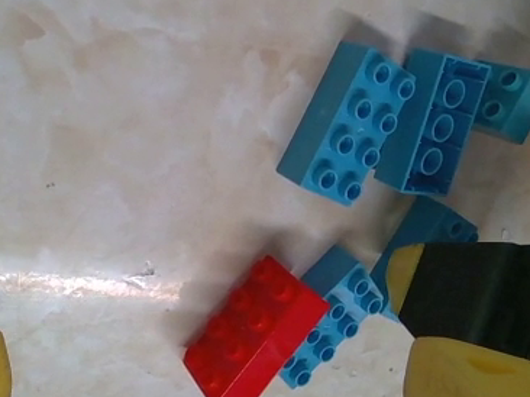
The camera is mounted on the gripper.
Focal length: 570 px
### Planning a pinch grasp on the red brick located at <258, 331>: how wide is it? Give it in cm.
The red brick located at <258, 331>: about 3.6 cm.

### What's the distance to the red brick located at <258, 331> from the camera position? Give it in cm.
Maybe 24.0 cm.

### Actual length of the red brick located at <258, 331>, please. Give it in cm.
Roughly 6.2 cm at its longest.

